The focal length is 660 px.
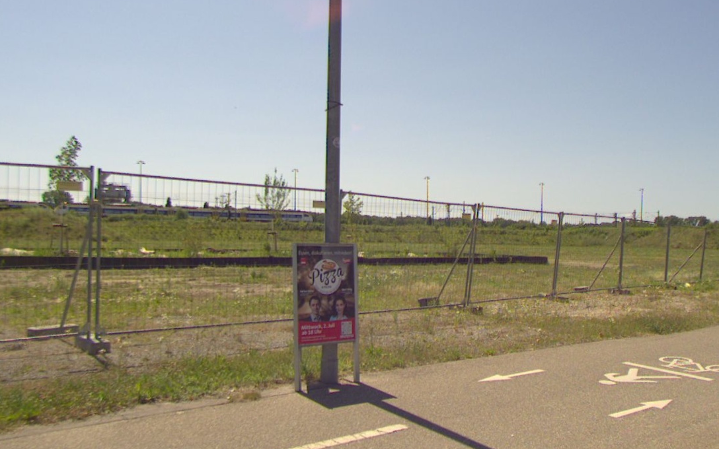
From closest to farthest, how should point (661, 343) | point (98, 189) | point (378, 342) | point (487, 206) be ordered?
point (98, 189) < point (378, 342) < point (661, 343) < point (487, 206)

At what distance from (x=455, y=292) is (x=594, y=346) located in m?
8.62

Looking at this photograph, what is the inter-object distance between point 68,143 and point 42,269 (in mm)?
8366

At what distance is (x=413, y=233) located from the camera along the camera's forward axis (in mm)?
11022

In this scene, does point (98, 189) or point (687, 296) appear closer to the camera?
point (98, 189)

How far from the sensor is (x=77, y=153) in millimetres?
33529

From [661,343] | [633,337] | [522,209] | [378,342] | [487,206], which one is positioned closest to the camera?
[378,342]

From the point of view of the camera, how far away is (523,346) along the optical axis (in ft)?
26.7

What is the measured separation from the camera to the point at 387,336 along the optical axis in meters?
8.89

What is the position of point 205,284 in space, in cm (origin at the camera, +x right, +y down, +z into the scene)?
(-485, 185, 2091)

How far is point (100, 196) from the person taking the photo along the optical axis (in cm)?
752

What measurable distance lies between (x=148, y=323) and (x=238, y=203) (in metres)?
2.56

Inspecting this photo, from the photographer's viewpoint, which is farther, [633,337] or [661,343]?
[633,337]

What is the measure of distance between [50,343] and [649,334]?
8124 millimetres

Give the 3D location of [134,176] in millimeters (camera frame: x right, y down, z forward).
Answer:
(-2652, -545, 7890)

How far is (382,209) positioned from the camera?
10557 millimetres

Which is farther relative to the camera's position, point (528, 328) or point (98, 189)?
point (528, 328)

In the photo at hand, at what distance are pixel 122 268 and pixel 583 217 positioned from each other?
703 inches

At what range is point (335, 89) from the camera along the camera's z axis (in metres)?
6.09

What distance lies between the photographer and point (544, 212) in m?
14.1

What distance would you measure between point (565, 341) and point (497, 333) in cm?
91

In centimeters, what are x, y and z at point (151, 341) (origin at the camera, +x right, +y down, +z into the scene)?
(-258, 139, 822)

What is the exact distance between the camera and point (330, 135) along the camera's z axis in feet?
19.9
